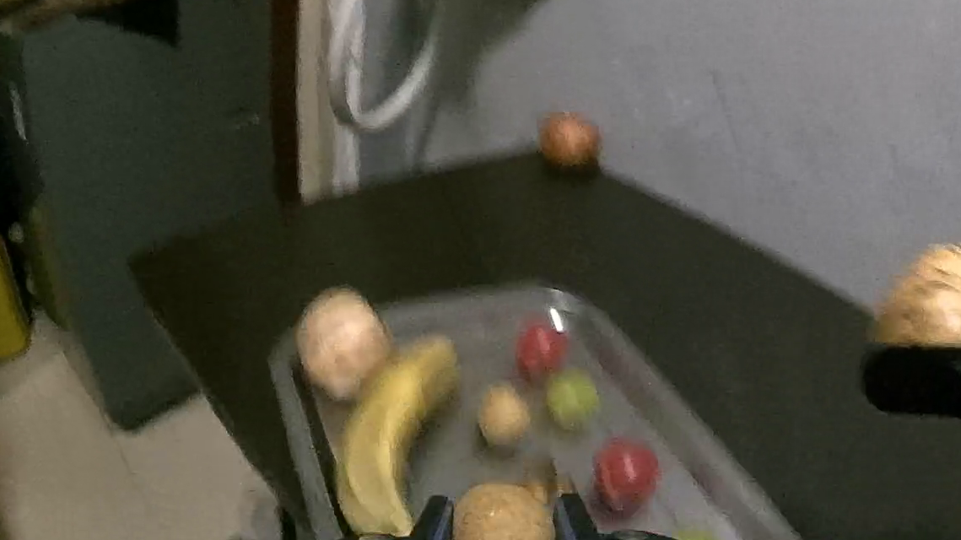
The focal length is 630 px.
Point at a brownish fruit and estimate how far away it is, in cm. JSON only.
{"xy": [569, 140], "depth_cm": 60.3}
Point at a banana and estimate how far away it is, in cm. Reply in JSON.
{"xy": [396, 425], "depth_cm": 27.6}
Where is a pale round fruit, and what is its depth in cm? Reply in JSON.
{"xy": [342, 345], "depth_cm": 30.4}
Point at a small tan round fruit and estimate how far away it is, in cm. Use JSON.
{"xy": [503, 535], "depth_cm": 13.7}
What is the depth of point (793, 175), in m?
0.514
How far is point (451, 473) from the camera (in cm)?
30.5
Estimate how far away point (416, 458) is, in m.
0.309
